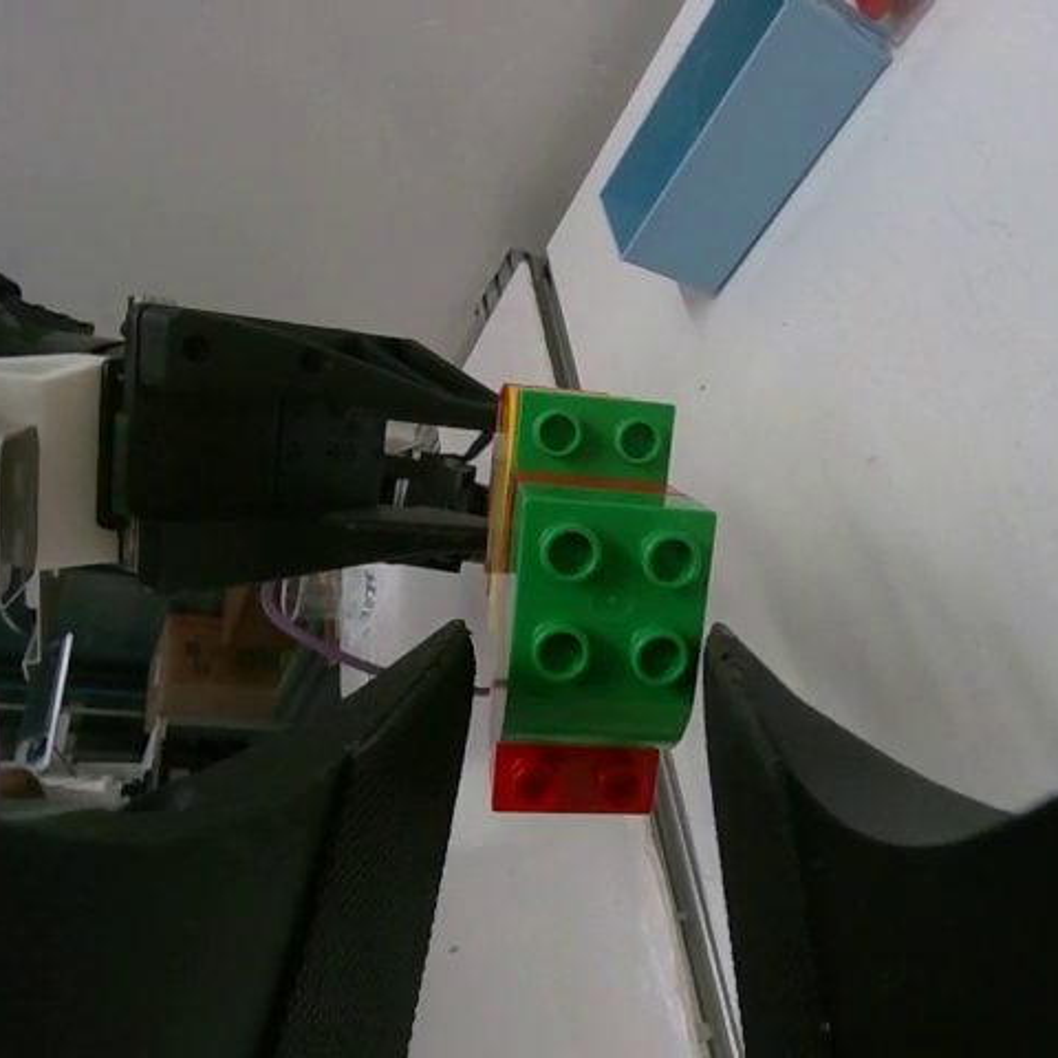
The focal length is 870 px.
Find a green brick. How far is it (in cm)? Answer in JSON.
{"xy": [611, 563], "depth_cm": 13.6}
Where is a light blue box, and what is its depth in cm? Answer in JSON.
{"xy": [772, 76], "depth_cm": 44.4}
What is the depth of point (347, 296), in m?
0.887
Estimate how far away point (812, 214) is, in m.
0.488
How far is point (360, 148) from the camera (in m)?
0.764
